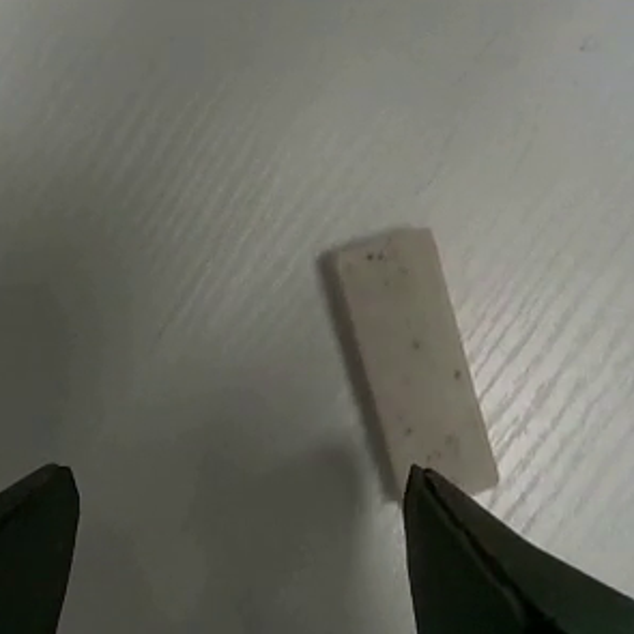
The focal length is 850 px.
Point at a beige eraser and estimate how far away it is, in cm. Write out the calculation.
Pixel: (398, 325)
Endpoints: (361, 382), (463, 354)
Apparent size = √((463 − 361)² + (382 − 354)²) = 106 px
Actual size ≈ 2.1 cm
Depth = focal length × actual size / apparent size = 850 × 2.1 / 106 = 16.8 cm
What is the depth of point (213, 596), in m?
0.176
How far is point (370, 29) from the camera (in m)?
0.172
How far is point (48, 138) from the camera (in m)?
0.172
